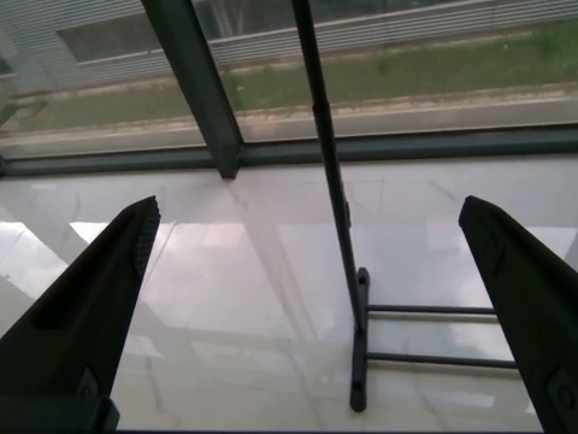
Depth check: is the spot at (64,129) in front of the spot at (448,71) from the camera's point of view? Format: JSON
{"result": false}
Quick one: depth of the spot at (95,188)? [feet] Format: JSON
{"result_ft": 4.9}
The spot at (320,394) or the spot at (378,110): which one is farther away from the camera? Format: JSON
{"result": "spot at (378,110)"}
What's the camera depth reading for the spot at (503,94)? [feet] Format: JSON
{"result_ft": 3.9}
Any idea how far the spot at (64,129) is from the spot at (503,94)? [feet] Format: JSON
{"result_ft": 5.0}
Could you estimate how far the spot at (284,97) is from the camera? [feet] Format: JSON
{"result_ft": 4.2}
